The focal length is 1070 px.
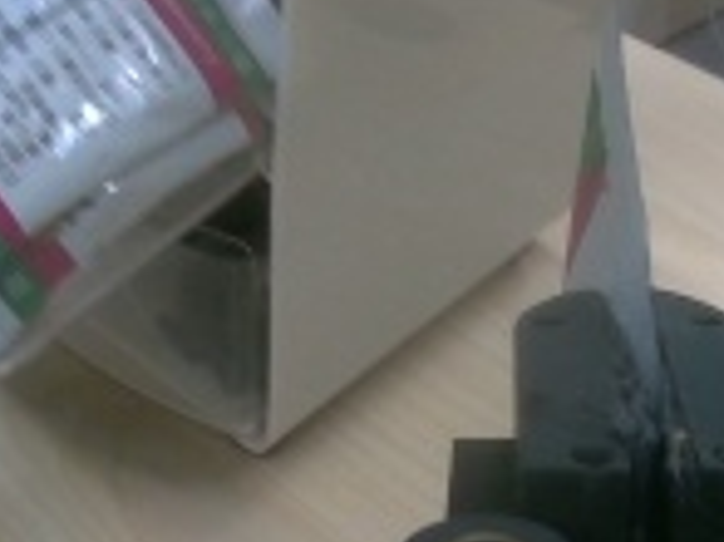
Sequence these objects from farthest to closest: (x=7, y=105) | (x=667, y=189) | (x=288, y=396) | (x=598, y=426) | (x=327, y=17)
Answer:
1. (x=667, y=189)
2. (x=288, y=396)
3. (x=327, y=17)
4. (x=7, y=105)
5. (x=598, y=426)

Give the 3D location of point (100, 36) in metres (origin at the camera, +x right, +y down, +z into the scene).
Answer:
(-0.042, -0.038, 0.185)

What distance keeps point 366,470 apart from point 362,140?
0.332 ft

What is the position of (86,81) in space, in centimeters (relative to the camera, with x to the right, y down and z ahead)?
(-4.4, -3.1, 18.4)

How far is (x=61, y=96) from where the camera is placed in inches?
7.14

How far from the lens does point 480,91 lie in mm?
277

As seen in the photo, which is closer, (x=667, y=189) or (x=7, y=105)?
(x=7, y=105)

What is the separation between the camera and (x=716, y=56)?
5.969 ft

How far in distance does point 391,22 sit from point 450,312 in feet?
0.46

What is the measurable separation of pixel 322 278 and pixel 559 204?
0.13m

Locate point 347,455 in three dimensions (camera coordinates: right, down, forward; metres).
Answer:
(-0.003, 0.052, 0.304)

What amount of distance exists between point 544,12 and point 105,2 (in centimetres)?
13.6

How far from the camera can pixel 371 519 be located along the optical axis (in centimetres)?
28.7

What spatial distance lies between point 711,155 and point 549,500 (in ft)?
1.29

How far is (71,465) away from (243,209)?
101 mm

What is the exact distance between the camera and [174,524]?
28.4 centimetres

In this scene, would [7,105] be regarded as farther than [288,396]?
No

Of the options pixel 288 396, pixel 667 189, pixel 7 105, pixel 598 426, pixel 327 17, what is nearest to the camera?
pixel 598 426

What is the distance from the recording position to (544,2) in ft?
0.92

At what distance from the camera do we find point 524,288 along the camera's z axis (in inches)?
14.38

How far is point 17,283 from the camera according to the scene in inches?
7.37

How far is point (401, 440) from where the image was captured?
309mm
